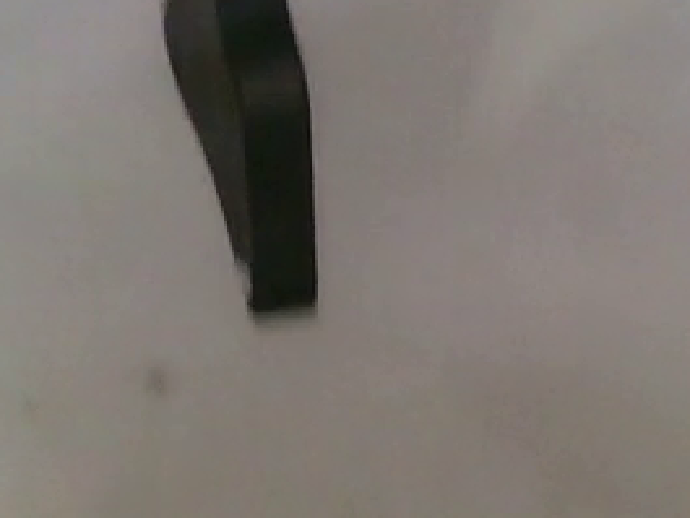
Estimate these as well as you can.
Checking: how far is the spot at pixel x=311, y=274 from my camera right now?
10.1 cm
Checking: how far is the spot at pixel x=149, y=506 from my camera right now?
10.7 cm
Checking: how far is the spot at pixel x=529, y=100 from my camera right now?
9.5 cm
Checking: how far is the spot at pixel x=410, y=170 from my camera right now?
9.7 cm
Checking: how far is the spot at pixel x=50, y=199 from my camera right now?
10.4 cm
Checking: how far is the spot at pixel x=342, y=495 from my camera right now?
10.4 cm
